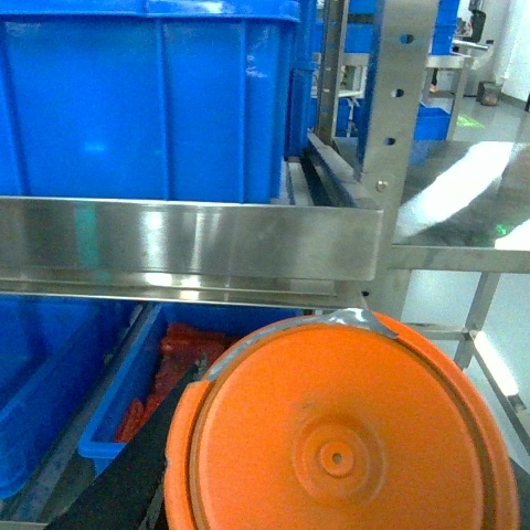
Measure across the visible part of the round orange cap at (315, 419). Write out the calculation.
True size ≈ 4.9 cm
Edge pixels: (172, 419), (494, 419)
Size in pixels = 494 - 172 = 322 px
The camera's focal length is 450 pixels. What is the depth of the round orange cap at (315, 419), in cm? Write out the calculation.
Distance = focal length · true size / size in pixels = 450 · 4.9 / 322 = 6.8 cm
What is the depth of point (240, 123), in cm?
36.4
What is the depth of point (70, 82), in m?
0.362
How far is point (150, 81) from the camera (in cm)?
35.7
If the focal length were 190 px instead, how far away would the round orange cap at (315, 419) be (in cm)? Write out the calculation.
Distance = focal length · true size / size in pixels = 190 · 4.9 / 322 = 2.9 cm
